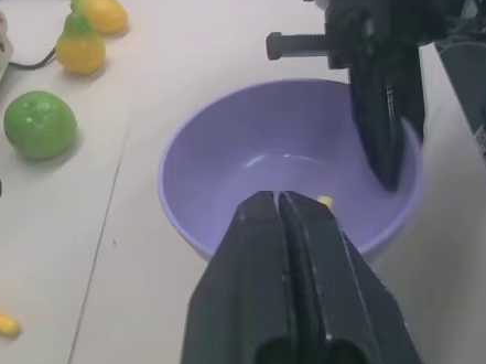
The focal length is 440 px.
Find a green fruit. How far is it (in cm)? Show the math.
Position in the image: (40, 122)
Opposite edges: (14, 99), (65, 150)
Apparent span = sqrt((65 - 14)^2 + (150 - 99)^2) = 72 px
Actual span: about 6.8 cm
Distance = focal length * actual span / apparent span = 440 * 6.8 / 72 = 41.6 cm
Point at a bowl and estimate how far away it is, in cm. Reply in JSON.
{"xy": [274, 135], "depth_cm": 26.3}
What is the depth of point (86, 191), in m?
0.415
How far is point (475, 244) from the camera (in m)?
0.343
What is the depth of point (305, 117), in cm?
25.6
